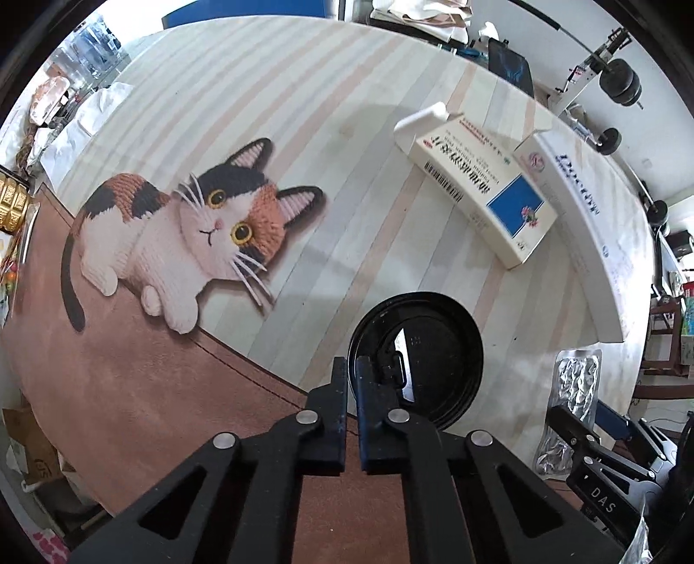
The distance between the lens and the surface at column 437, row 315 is 15.5 centimetres.
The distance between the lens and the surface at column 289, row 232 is 17.6 centimetres.
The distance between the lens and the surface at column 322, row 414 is 8.0 centimetres.
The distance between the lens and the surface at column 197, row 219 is 17.5 centimetres.
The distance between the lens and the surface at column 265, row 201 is 17.8 centimetres.
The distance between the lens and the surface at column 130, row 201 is 17.6 centimetres.
